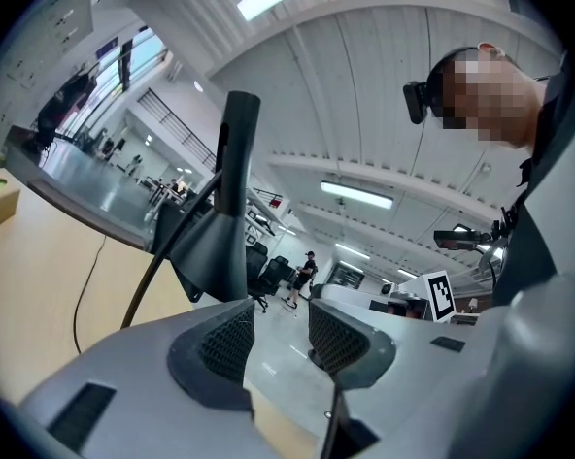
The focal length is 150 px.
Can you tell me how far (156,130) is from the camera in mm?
3317

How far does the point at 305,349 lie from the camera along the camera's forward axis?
6.645 feet

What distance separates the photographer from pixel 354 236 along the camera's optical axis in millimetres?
4293

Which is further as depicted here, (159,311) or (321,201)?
(321,201)

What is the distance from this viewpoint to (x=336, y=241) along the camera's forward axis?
14.521 ft

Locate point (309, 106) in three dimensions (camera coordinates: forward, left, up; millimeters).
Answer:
(1528, -292, 1561)

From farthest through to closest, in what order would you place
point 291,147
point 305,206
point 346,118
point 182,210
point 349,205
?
1. point 305,206
2. point 349,205
3. point 291,147
4. point 346,118
5. point 182,210

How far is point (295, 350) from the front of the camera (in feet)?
6.26

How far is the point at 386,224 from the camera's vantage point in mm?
2948

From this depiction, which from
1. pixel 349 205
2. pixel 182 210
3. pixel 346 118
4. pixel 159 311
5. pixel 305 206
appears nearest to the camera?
pixel 159 311

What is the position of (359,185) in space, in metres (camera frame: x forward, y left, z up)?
(2.414, -1.285, 0.771)

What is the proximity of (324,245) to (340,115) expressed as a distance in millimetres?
3467

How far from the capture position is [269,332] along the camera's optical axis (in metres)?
2.08

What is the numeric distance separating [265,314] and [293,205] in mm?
3039

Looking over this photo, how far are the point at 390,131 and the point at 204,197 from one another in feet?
6.51

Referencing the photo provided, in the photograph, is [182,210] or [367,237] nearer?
[182,210]

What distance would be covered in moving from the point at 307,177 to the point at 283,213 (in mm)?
1276

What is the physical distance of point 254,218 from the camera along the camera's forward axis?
2887 millimetres

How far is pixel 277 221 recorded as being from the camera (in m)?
3.64

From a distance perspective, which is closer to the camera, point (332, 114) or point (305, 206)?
point (332, 114)

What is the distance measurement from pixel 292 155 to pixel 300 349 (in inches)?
134.21

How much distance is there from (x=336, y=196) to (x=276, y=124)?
1.88 meters

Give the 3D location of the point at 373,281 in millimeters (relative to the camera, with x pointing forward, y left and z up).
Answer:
(4282, -2801, -1702)
